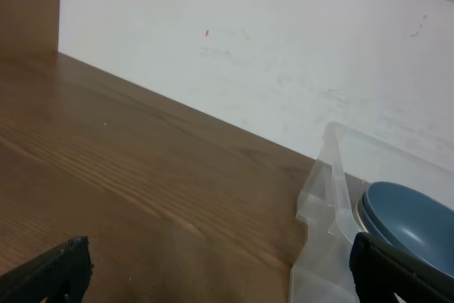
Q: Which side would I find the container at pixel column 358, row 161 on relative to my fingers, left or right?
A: right
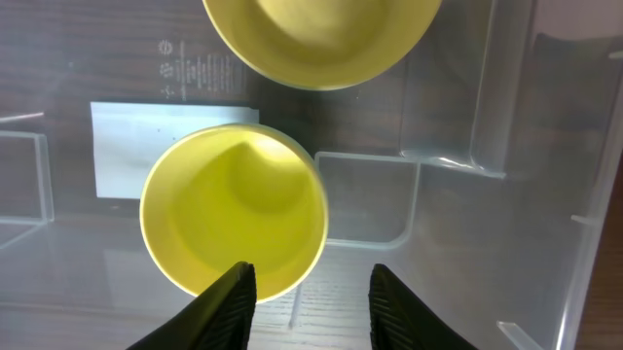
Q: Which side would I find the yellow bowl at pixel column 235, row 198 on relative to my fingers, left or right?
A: left
